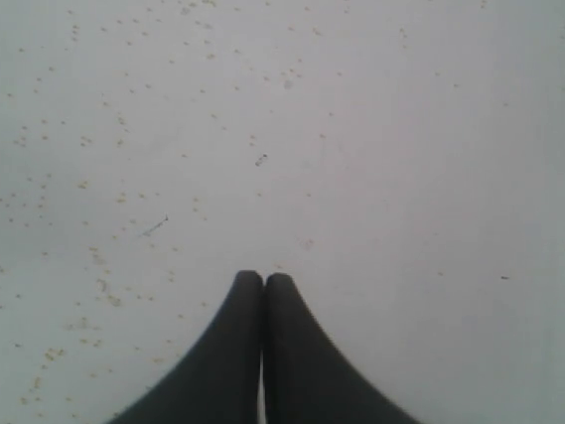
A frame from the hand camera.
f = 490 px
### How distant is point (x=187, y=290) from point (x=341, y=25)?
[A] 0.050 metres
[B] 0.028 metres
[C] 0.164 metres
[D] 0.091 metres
[C] 0.164 metres

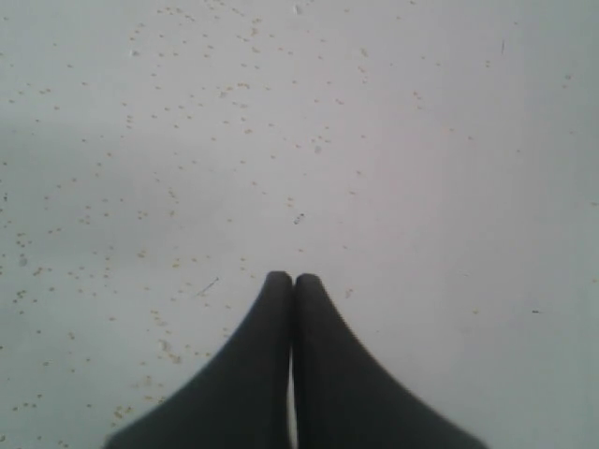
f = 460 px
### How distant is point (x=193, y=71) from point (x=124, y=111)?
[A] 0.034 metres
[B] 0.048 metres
[B] 0.048 metres

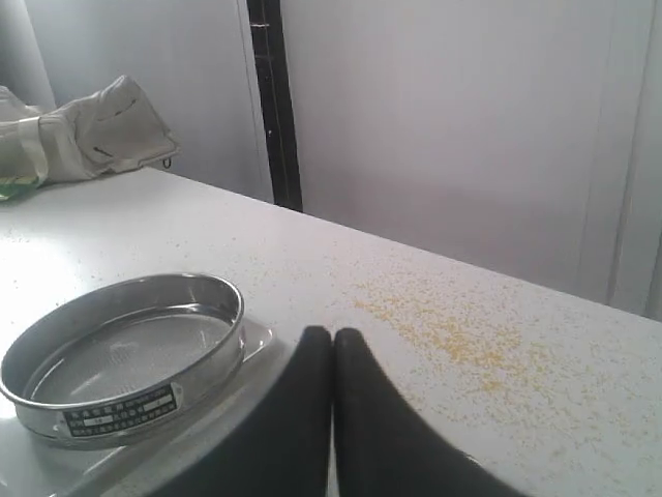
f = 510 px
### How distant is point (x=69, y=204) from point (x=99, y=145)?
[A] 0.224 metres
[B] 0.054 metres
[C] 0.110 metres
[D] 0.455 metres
[A] 0.224 metres

